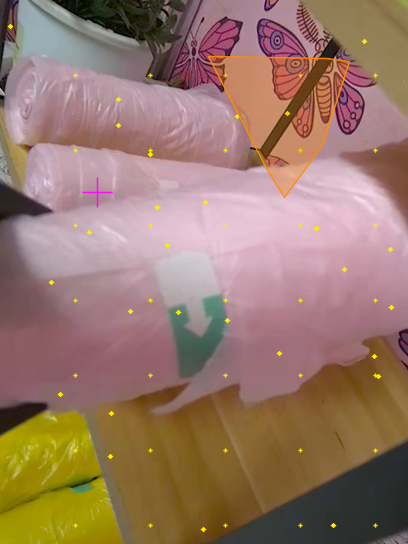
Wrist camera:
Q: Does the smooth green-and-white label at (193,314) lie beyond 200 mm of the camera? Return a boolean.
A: False
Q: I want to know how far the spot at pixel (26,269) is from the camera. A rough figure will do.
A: 77 mm.
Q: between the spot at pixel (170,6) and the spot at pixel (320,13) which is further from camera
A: The spot at pixel (170,6).
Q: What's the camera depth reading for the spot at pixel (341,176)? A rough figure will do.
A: 96 mm.
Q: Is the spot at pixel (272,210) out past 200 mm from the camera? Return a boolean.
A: False
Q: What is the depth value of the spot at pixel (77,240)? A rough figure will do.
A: 80 mm.
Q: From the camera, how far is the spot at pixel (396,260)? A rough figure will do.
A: 90 mm.
